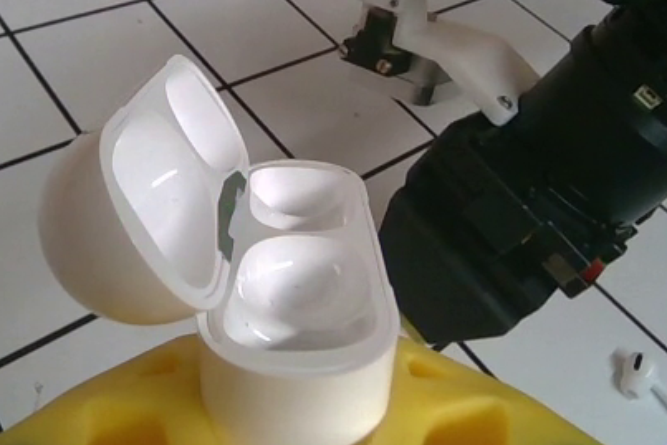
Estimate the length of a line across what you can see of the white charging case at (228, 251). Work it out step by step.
Actual span: about 4.2 cm
Opposite edges: (108, 121), (382, 416)
Span in the image = sqrt((382 - 108)^2 + (416 - 121)^2) = 403 px
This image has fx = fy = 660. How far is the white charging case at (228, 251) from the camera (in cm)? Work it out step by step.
Depth = focal length * actual span / span in the image = 660 * 4.2 / 403 = 6.9 cm
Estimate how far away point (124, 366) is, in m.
0.08
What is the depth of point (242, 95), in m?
0.42
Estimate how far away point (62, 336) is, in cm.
28.7
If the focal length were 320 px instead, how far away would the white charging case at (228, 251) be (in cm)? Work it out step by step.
Depth = focal length * actual span / span in the image = 320 * 4.2 / 403 = 3.3 cm
